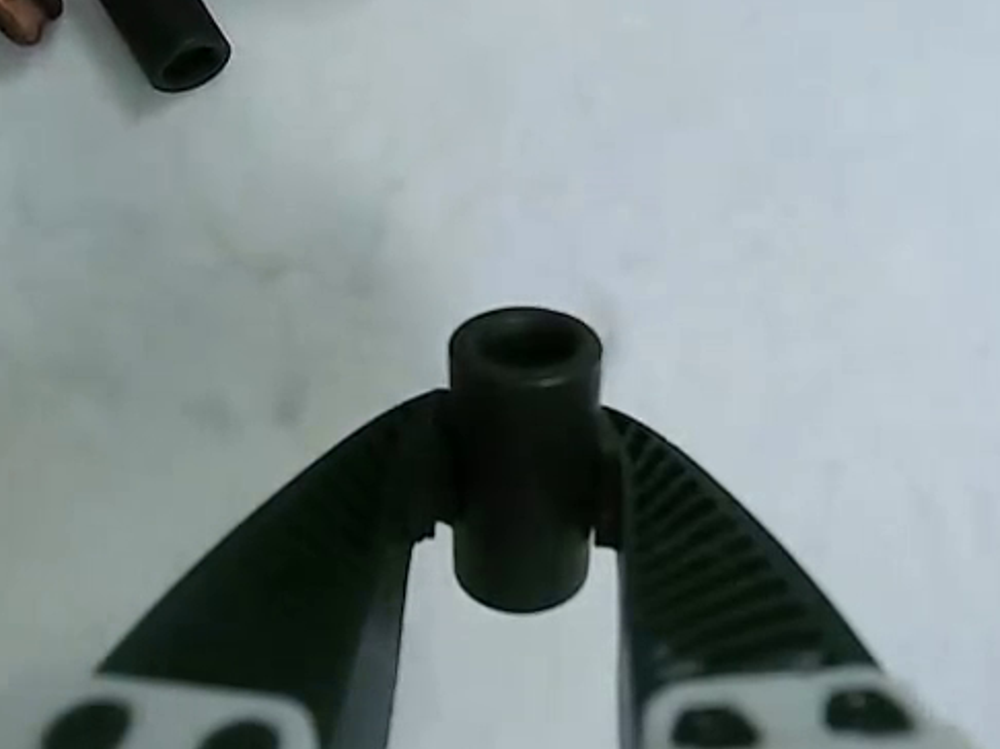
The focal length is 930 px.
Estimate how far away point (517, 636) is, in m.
0.18
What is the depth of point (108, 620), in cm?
18.2
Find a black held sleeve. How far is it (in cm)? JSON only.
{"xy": [525, 459], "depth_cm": 12.2}
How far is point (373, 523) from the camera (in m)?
0.10
